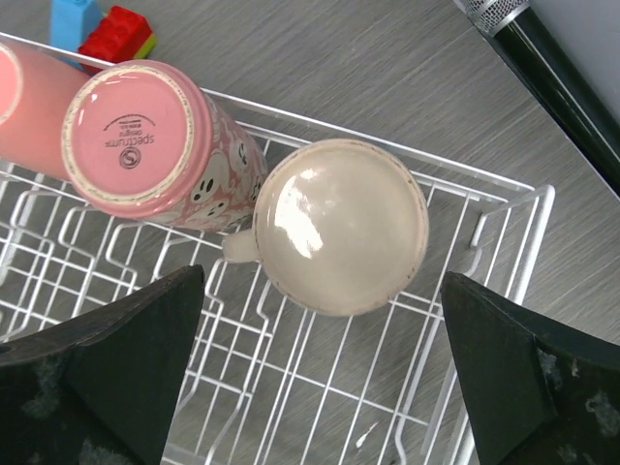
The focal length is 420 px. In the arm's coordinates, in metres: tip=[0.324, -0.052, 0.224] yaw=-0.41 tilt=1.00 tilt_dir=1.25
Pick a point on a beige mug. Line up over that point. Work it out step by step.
Beige mug: at (342, 223)
Spot straight below the gripper: (328, 281)
Error right in the image ≈ 0.006 m
Error up in the image ≈ 0.024 m
Image right, in the arm's axes = (cos(yaw), sin(yaw)) = (cos(-0.41), sin(-0.41)) = (0.917, -0.399)
Image up, in the arm's axes = (-sin(yaw), cos(yaw)) = (0.399, 0.917)
Move = error right · image right + error up · image up = 0.006 · (0.917, -0.399) + 0.024 · (0.399, 0.917) = (0.015, 0.020) m
New position = tip + move = (0.324, -0.052) + (0.015, 0.020) = (0.339, -0.032) m
Distance to move = √(0.015² + 0.020²) = 0.025 m
Lined up before moving (within 0.02 m)? 0.025 ≥ 0.02, so no
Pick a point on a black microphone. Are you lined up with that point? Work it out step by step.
Black microphone: at (565, 97)
Spot straight below the gripper: (328, 281)
Error right in the image ≈ 0.176 m
Error up in the image ≈ 0.156 m
Image right, in the arm's axes = (cos(yaw), sin(yaw)) = (cos(-0.41), sin(-0.41)) = (0.917, -0.399)
Image up, in the arm's axes = (-sin(yaw), cos(yaw)) = (0.399, 0.917)
Move = error right · image right + error up · image up = 0.176 · (0.917, -0.399) + 0.156 · (0.399, 0.917) = (0.224, 0.073) m
New position = tip + move = (0.324, -0.052) + (0.224, 0.073) = (0.548, 0.021) m
Distance to move = √(0.224² + 0.073²) = 0.236 m
Lined up (within 0.02 m)? 0.236 ≥ 0.02, so no
